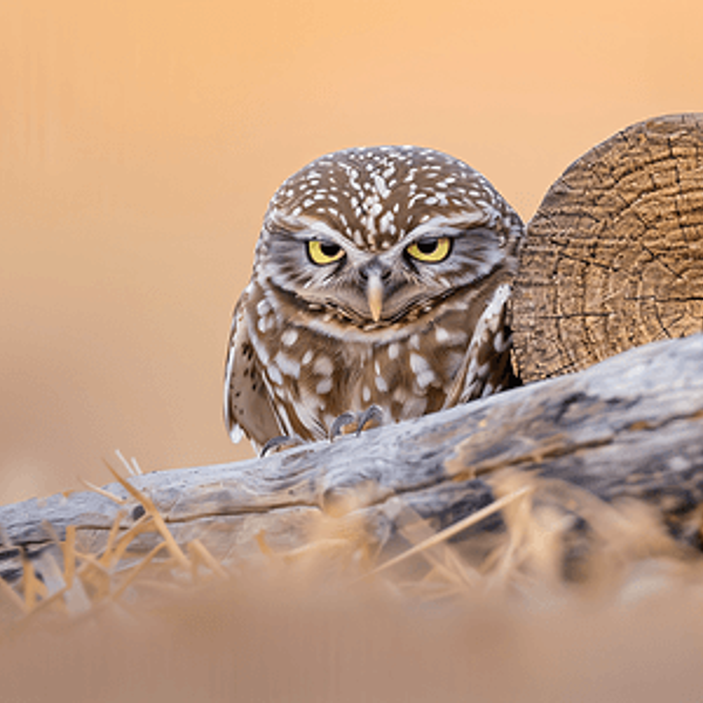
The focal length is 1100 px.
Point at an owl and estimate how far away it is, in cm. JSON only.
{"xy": [373, 296], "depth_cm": 37.8}
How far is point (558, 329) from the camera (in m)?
0.367
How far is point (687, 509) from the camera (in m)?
0.237
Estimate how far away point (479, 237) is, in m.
0.393
